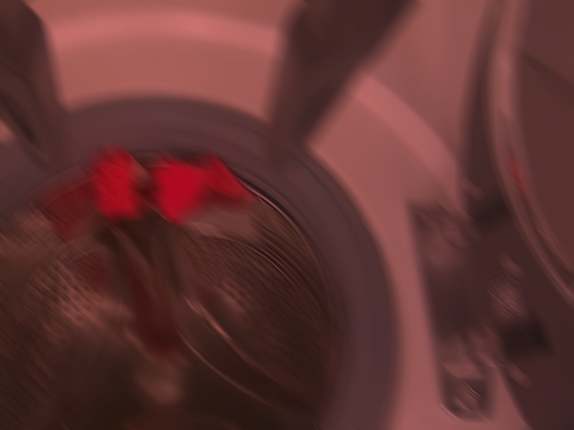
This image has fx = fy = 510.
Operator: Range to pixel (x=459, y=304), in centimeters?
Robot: 35.5 centimeters
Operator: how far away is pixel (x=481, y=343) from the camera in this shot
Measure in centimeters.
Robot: 32.2 centimeters
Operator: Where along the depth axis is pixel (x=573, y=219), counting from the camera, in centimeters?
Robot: 24.4 centimeters
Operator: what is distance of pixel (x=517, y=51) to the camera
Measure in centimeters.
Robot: 26.8 centimeters
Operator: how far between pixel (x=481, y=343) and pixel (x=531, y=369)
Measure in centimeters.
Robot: 3.7 centimeters
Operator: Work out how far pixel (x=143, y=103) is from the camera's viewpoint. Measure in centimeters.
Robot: 39.4 centimeters
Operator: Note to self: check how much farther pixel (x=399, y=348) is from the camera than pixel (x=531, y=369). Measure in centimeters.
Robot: 5.8 centimeters
